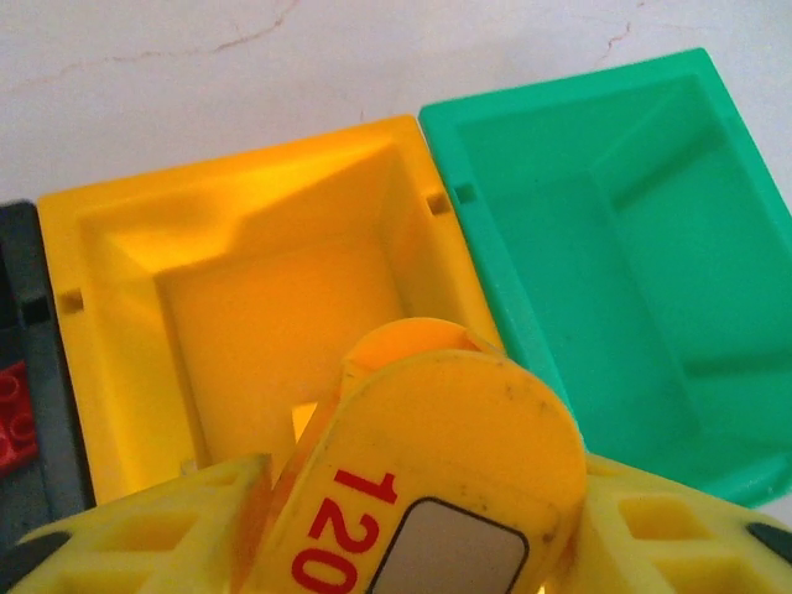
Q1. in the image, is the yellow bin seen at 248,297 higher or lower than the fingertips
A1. The yellow bin seen at 248,297 is higher in the image.

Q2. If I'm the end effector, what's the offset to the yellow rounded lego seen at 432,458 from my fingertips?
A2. The yellow rounded lego seen at 432,458 is 0.3 centimeters right, 2.4 centimeters up and 2.0 centimeters back.

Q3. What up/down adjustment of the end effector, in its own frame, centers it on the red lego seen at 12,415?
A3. For the arm to point straight at the red lego seen at 12,415, its up/down shift in the gripper's frame is 4.4 centimeters down.

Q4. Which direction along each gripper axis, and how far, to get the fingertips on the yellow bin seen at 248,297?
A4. The TCP reaches the yellow bin seen at 248,297 after a tool-frame translation of 6.7 centimeters left, 2.1 centimeters down and 12.2 centimeters forward.

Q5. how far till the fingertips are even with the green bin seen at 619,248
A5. Close to 16.5 centimeters.

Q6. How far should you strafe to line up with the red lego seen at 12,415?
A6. Roughly 14.3 centimeters left for the red lego seen at 12,415.

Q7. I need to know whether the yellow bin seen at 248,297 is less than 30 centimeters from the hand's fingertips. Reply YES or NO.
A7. YES

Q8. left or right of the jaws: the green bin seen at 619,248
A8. Right for the green bin seen at 619,248.

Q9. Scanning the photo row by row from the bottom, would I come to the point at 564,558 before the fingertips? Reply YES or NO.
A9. YES.

